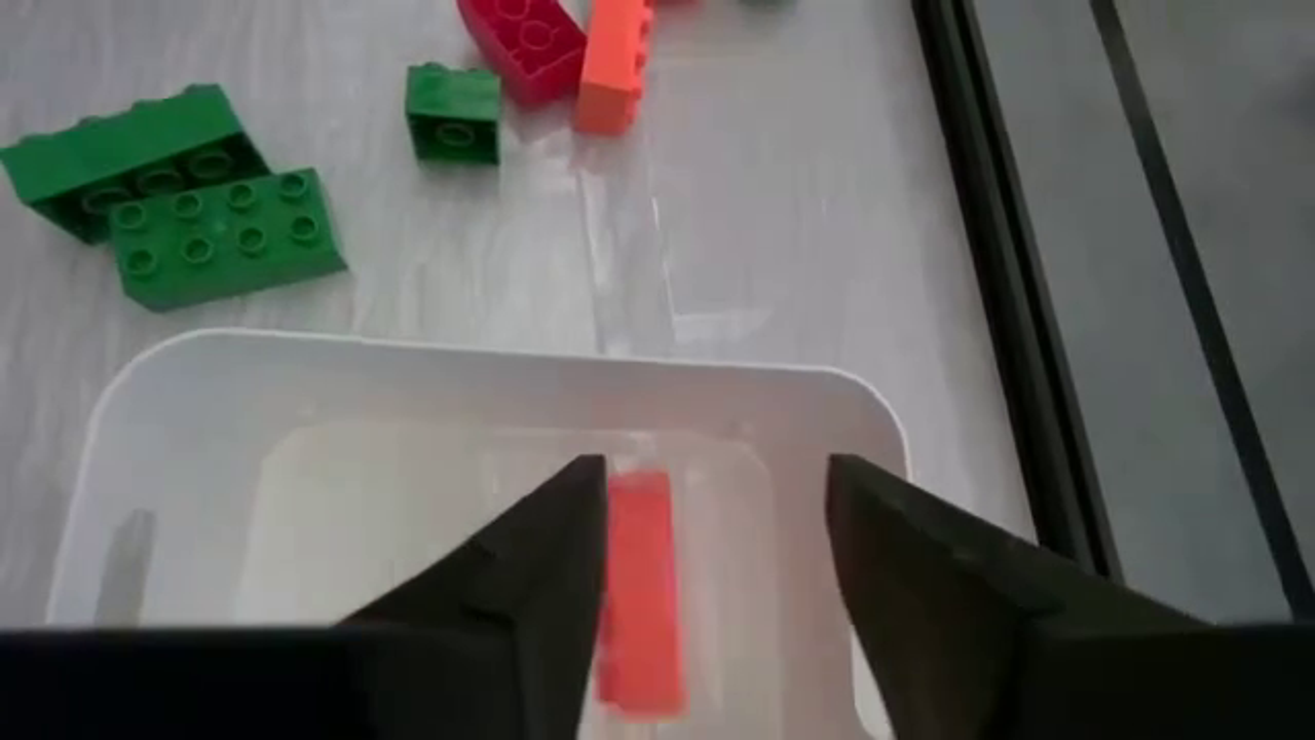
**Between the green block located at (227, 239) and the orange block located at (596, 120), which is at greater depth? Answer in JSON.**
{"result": "orange block"}

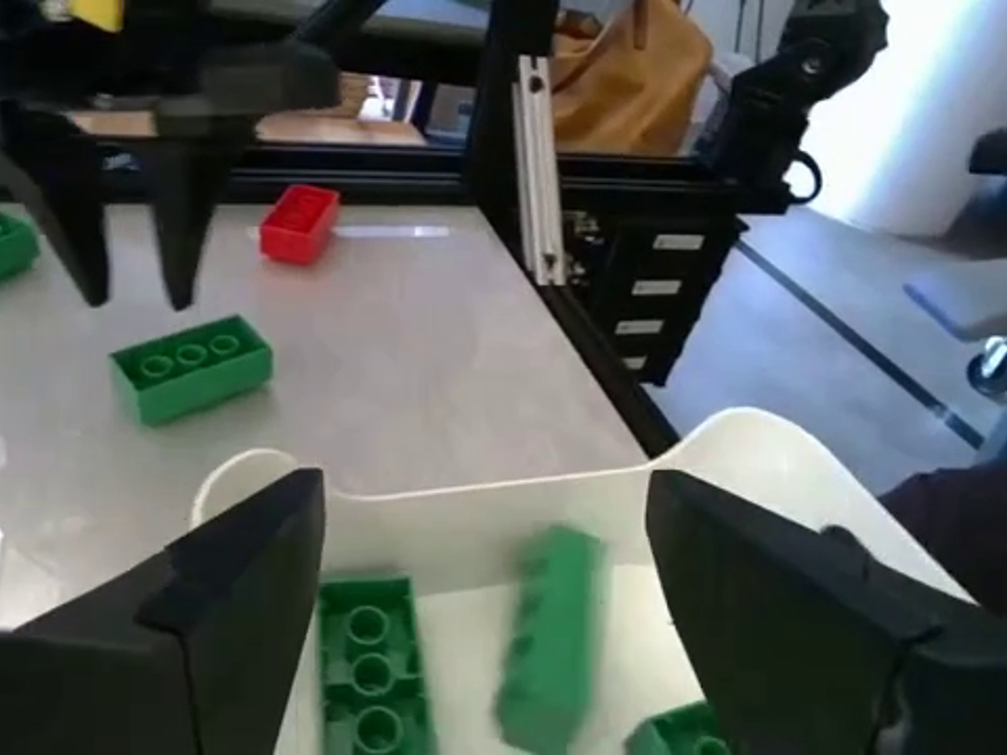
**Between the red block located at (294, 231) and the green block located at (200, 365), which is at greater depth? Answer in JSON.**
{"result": "red block"}

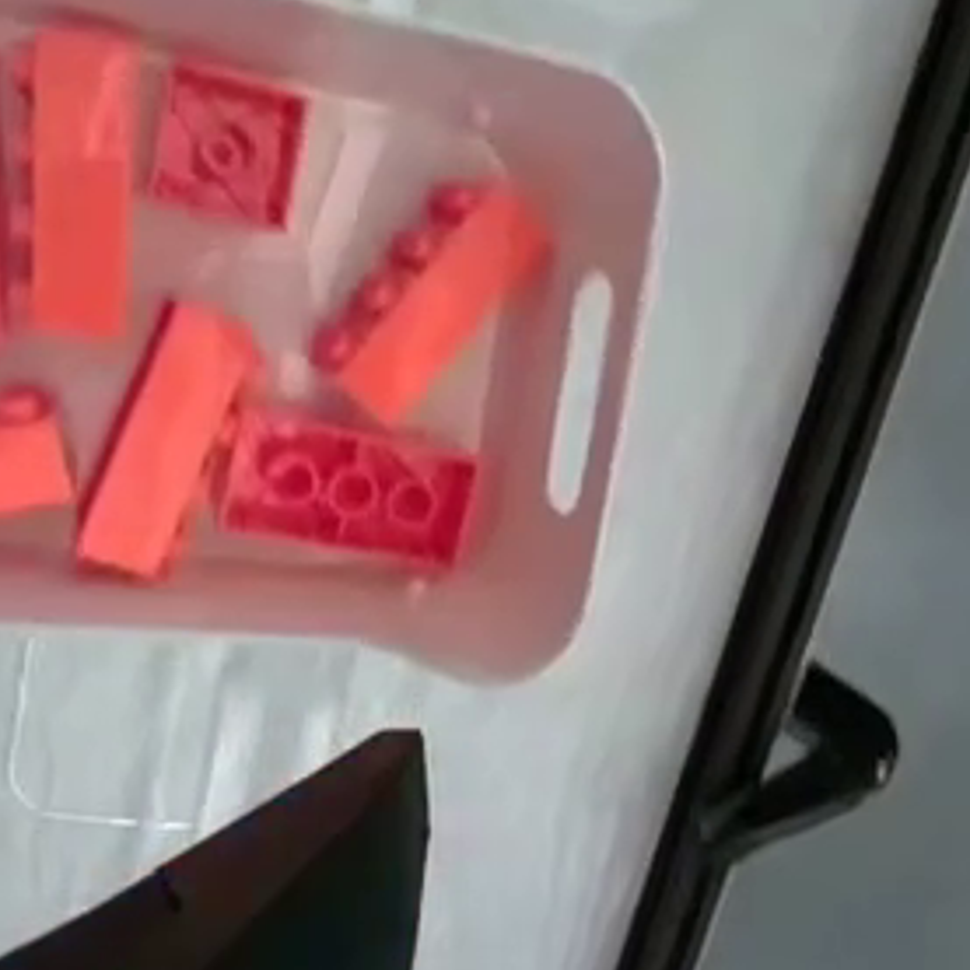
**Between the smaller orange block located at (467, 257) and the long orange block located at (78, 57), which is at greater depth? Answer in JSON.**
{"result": "smaller orange block"}

